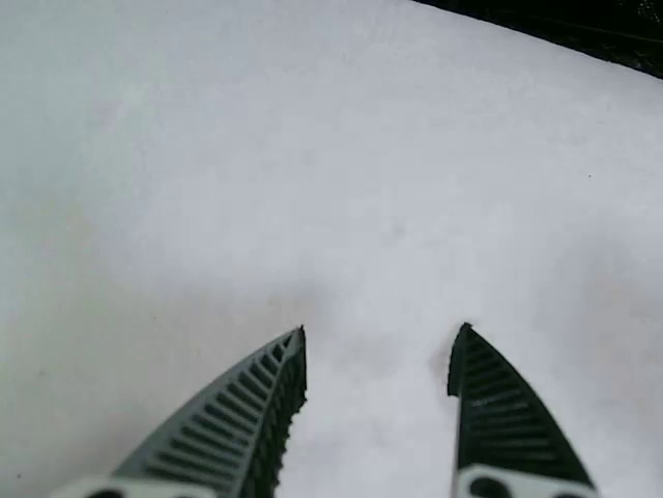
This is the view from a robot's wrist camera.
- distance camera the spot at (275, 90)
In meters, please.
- 0.252 m.
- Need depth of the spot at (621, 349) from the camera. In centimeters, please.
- 19.9 cm.
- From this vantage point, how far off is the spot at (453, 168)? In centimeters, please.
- 23.7 cm.
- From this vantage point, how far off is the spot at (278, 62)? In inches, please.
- 10.3 in.
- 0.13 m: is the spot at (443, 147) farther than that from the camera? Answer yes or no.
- Yes.
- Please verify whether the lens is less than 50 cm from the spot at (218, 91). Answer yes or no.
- Yes.
